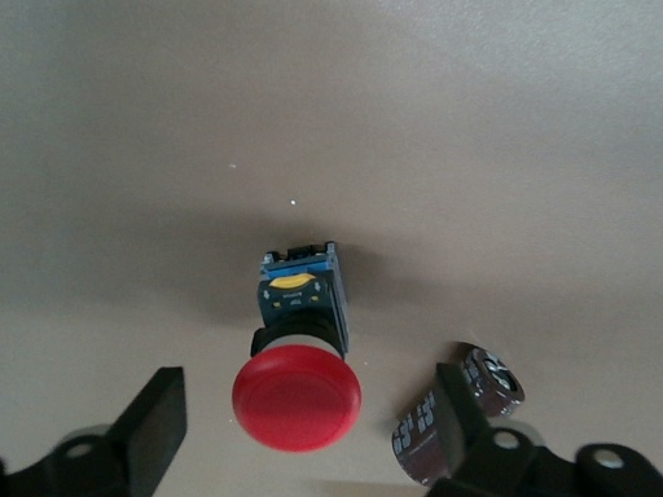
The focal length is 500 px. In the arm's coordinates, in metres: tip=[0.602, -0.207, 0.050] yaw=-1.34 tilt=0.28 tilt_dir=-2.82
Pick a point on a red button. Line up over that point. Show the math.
Red button: at (295, 396)
Spot straight below the gripper: (311, 382)
Error right in the picture ≈ -0.004 m
Error up in the picture ≈ 0.011 m (as if seen from straight overhead; perspective puts the point's pixel below the landing spot)
Picture right, in the arm's axes = (cos(yaw), sin(yaw)) = (cos(-1.34), sin(-1.34)) = (0.229, -0.973)
Picture up, in the arm's axes = (-sin(yaw), cos(yaw)) = (0.973, 0.229)
Move = error right × picture right + error up × picture up = -0.004 × (0.229, -0.973) + 0.011 × (0.973, 0.229) = (0.010, 0.006) m
Target = tip + move = (0.602, -0.207) + (0.010, 0.006) = (0.612, -0.201) m
Length of the move = √(0.010² + 0.006²) = 0.012 m
Already lined up (within 0.02 m)? 0.012 < 0.02, so yes
